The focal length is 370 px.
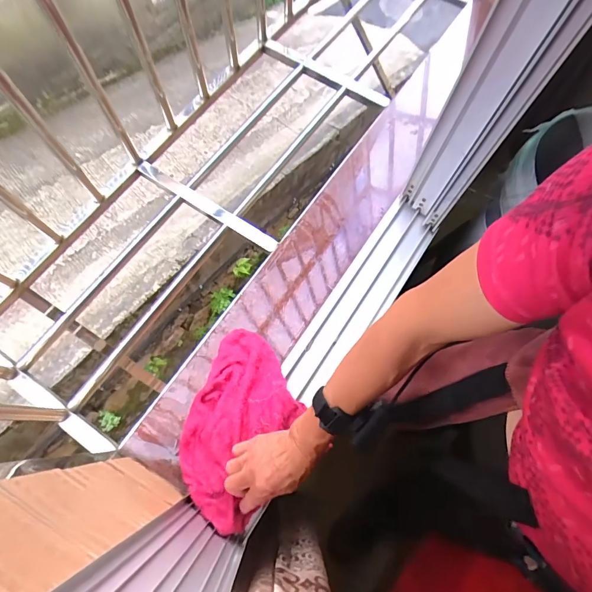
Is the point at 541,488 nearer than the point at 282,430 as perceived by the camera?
Yes

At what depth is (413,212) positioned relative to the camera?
2.285ft

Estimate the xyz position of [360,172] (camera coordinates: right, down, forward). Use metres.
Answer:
(0.137, -0.260, 0.782)

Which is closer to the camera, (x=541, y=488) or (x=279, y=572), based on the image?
(x=541, y=488)

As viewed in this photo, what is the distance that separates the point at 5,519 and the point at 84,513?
3.12 inches

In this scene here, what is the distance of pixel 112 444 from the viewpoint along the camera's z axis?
23.66 inches

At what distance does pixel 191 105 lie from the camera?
988mm

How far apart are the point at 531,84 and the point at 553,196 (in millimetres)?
288

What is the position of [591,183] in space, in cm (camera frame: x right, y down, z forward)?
(15.0, -5.7, 18.7)

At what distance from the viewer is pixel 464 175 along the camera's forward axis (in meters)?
0.56

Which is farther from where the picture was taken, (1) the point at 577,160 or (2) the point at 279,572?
(2) the point at 279,572

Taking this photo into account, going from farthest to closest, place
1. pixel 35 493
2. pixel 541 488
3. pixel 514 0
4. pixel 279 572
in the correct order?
pixel 279 572, pixel 514 0, pixel 35 493, pixel 541 488

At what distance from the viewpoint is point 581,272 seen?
7.83 inches

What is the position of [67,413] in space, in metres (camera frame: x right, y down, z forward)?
(-0.377, 0.195, 0.611)

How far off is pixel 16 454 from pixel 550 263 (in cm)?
134.8

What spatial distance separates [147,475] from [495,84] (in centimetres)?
70.2

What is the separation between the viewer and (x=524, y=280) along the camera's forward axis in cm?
23.7

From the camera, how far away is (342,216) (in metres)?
0.74

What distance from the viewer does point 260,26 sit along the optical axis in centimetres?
104.2

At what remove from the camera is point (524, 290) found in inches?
9.34

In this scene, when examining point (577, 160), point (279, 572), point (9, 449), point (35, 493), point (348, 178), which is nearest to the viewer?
point (577, 160)

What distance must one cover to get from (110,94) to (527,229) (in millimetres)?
1231

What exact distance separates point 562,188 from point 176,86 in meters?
0.98
